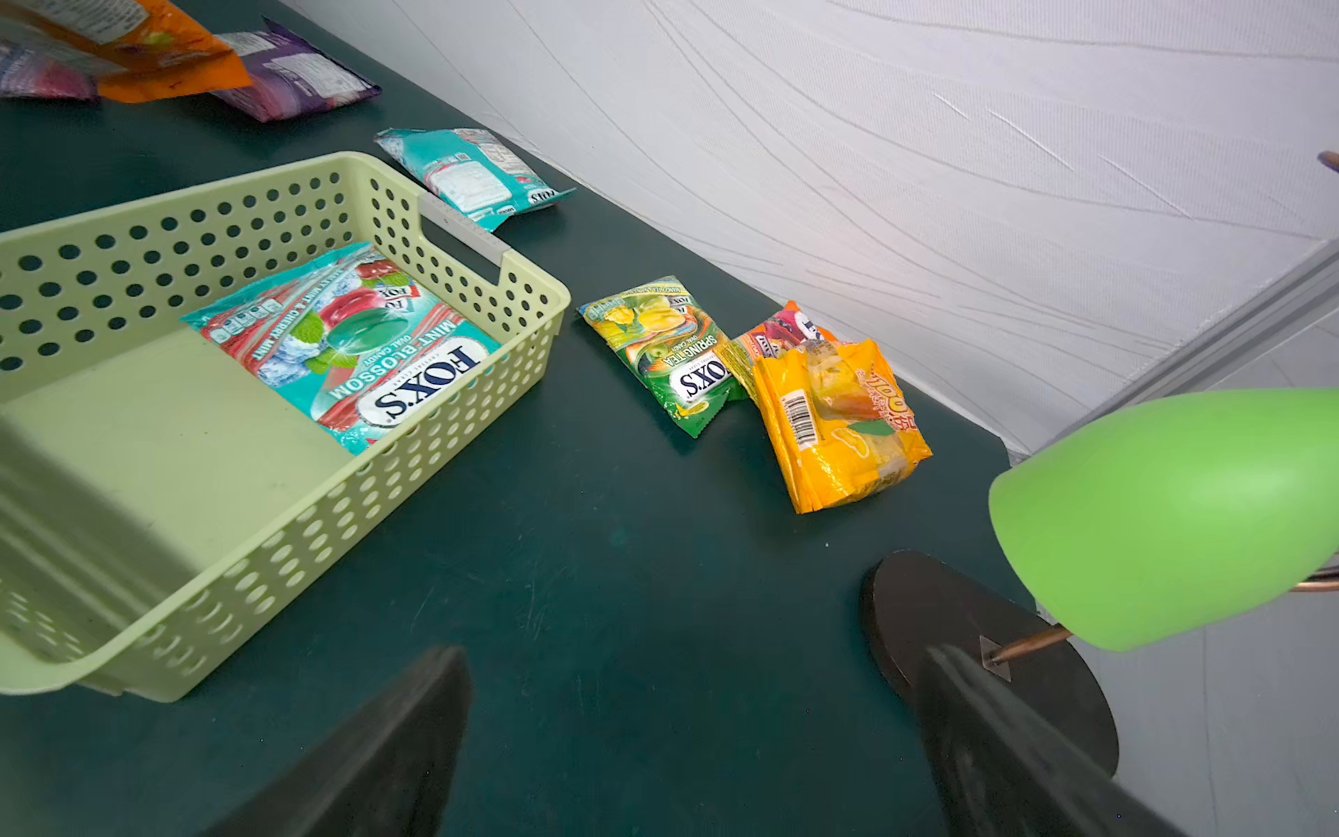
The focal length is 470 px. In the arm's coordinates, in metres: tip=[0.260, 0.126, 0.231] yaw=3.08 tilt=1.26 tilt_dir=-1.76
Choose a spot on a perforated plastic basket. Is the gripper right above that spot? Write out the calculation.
Perforated plastic basket: at (183, 501)
Going straight down, the gripper lands at: (533, 809)
Offset right in the image ~ -0.218 m
Offset up in the image ~ 0.115 m
Image right, in the arm's axes = (cos(yaw), sin(yaw)) = (cos(3.08), sin(3.08)) = (-0.998, 0.062)
Image up, in the arm's axes = (-sin(yaw), cos(yaw)) = (-0.062, -0.998)
Move = offset right * image right + offset up * image up = -0.218 * (-0.998, 0.062) + 0.115 * (-0.062, -0.998) = (0.210, -0.128) m
New position = tip + move = (0.260, 0.126) + (0.210, -0.128) = (0.470, -0.002) m
Distance to move = sqrt(0.210**2 + (-0.128)**2) = 0.246 m
Lined up (within 0.02 m)? 0.246 >= 0.02, so no
